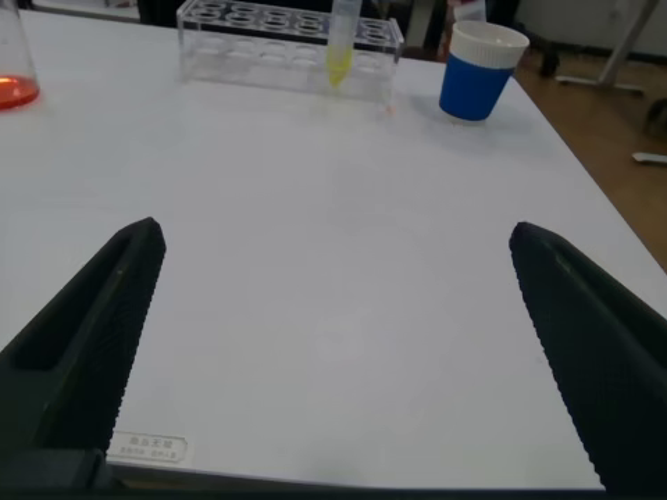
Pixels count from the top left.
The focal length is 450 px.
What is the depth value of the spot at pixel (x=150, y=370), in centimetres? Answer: Around 23.5 centimetres
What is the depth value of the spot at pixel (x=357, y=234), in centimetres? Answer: Around 34.7 centimetres
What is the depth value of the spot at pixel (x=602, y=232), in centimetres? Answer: Around 39.5 centimetres
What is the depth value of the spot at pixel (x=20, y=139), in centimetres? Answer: Around 37.4 centimetres
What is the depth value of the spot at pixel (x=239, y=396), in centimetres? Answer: Around 23.3 centimetres
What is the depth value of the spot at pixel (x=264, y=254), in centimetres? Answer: Around 31.5 centimetres
